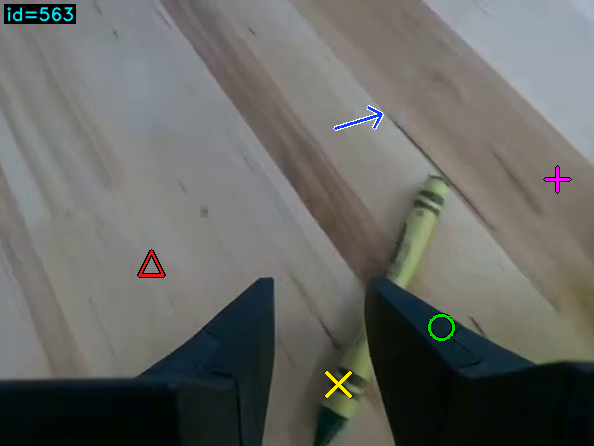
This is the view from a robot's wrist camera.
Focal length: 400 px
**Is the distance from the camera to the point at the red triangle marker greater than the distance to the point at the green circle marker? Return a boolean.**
true

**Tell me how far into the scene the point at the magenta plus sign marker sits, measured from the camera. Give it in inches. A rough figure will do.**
5 inches

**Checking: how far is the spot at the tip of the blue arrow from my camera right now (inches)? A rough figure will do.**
6 inches

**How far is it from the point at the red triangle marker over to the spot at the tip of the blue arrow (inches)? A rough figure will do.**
4 inches

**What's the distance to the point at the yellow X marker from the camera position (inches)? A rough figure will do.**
5 inches

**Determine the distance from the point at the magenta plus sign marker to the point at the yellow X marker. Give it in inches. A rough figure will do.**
4 inches

